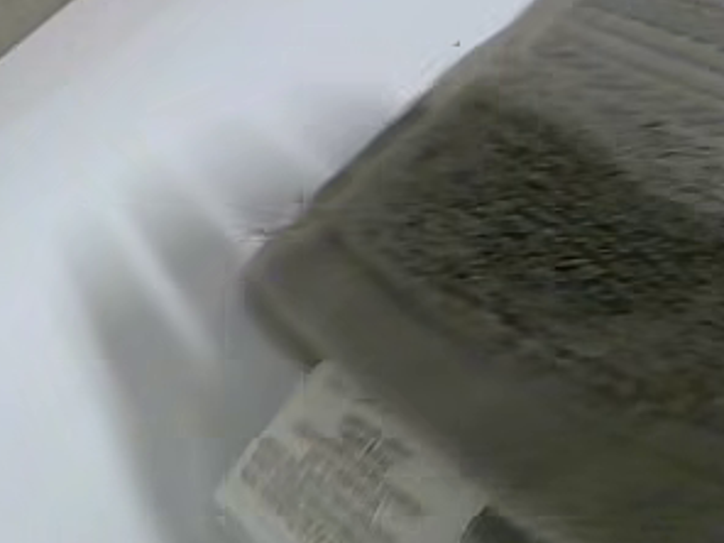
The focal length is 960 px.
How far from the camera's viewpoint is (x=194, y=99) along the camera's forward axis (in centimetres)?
33.2

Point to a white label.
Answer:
(350, 507)

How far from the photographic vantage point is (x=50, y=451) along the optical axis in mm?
223

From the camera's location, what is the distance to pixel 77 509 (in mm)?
203

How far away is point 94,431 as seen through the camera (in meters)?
0.219

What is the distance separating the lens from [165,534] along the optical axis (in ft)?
0.605

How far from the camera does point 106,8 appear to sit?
1.583 ft

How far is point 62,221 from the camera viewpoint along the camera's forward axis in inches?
12.48

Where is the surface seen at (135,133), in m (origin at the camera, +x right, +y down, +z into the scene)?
(-0.081, -0.050, 0.339)

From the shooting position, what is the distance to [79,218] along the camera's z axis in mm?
310
